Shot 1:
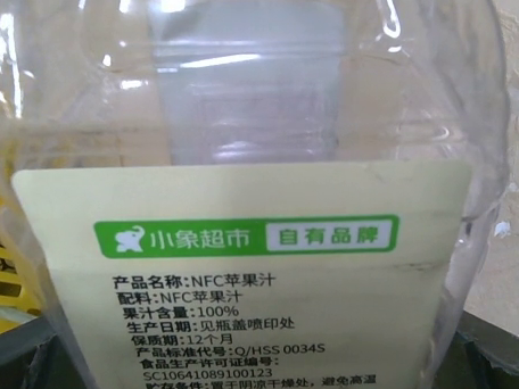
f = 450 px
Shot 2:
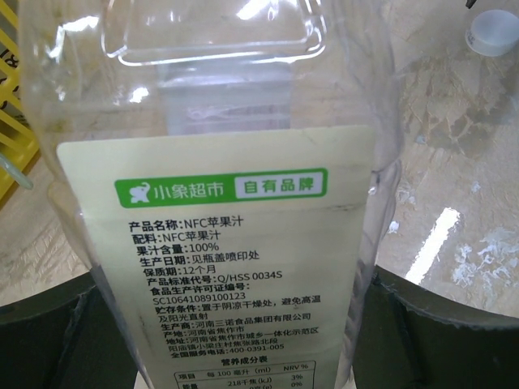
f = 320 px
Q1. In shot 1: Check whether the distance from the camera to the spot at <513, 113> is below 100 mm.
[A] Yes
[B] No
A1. B

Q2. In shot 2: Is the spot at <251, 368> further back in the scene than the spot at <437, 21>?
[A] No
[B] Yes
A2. A

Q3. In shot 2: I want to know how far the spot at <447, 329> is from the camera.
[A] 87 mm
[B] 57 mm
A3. B

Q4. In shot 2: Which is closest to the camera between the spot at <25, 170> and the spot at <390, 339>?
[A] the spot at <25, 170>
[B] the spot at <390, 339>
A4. B

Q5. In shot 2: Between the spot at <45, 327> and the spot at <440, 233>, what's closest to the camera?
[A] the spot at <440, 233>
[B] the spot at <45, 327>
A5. B

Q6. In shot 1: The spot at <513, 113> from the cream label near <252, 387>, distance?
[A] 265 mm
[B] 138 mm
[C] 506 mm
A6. A

